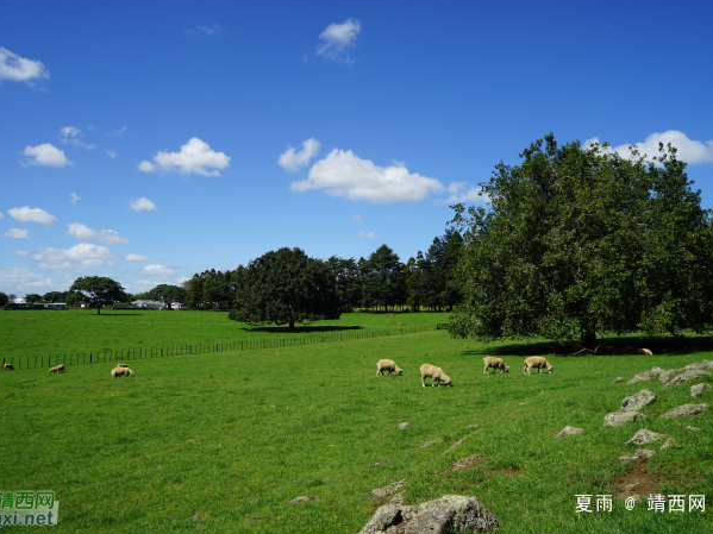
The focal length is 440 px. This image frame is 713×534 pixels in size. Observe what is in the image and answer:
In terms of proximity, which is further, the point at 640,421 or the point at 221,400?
the point at 221,400

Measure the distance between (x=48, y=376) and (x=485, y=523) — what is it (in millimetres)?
48408

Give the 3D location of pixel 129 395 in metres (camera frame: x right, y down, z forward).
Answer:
(-15.77, 8.92, 30.05)

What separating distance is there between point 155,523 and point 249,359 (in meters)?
42.3

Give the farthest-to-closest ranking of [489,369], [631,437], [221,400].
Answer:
1. [489,369]
2. [221,400]
3. [631,437]

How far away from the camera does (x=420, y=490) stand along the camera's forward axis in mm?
10098

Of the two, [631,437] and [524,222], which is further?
[524,222]

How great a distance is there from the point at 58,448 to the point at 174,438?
501 centimetres

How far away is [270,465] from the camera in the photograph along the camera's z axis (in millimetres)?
15697

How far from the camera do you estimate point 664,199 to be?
37728 millimetres

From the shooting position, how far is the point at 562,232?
37.8 metres

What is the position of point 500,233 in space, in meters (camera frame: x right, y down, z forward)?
(12.67, -2.94, 39.83)

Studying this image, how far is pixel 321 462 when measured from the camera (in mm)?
15464

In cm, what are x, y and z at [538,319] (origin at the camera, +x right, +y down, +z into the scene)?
(1502, 435, 3751)

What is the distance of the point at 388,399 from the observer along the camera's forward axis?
2395cm

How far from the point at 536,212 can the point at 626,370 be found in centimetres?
1698

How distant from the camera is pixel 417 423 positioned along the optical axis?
1812cm

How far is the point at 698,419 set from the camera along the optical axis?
11039 mm

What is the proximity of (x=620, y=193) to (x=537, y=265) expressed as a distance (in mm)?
8752

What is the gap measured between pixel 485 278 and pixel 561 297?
608cm

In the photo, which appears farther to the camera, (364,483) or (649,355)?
(649,355)

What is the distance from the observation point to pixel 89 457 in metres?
18.2

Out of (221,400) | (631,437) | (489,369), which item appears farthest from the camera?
(489,369)
